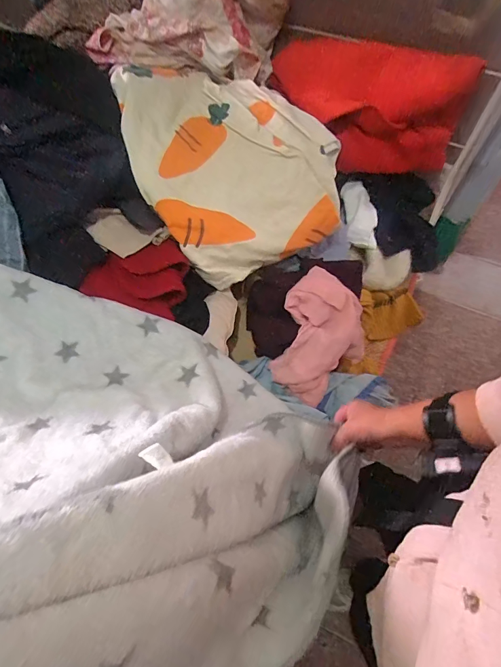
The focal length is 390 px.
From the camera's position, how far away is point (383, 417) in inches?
19.67

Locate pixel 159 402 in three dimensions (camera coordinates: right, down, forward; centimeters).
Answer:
(-14.0, 10.8, 59.8)

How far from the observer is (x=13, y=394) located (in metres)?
0.599

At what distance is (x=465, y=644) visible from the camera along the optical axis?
0.218m

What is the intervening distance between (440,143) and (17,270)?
95.5 cm

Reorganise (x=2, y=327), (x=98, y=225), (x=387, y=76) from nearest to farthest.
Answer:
(x=2, y=327)
(x=98, y=225)
(x=387, y=76)

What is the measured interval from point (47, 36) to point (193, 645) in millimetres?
1249

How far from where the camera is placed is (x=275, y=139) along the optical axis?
80.1cm

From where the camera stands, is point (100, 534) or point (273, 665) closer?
point (100, 534)

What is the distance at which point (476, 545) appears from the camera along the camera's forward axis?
0.247 m

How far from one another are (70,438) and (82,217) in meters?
0.418

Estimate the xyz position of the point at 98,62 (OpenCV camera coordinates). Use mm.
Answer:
(-369, -660, 941)

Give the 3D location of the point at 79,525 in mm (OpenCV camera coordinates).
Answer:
(-101, 113, 228)

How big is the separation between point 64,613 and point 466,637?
222 mm

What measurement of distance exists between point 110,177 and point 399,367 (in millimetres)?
1091

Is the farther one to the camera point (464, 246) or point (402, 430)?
point (464, 246)

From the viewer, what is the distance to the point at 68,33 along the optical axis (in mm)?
961

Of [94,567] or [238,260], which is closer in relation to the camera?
[94,567]

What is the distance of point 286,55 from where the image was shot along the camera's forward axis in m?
0.936

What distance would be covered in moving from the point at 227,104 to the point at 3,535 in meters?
0.884

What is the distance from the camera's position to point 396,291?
3.275 ft

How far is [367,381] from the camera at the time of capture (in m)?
0.829

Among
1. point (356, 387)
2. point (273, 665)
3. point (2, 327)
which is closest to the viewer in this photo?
point (273, 665)
